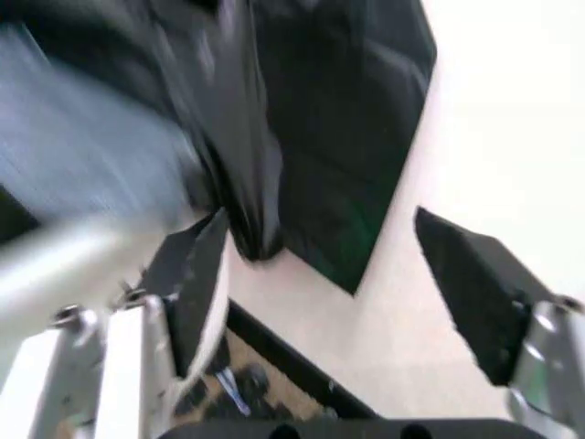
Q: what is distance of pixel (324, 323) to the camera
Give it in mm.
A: 487
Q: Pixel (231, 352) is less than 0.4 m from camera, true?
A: Nope
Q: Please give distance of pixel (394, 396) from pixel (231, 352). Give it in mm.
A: 294
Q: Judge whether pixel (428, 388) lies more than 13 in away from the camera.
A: Yep
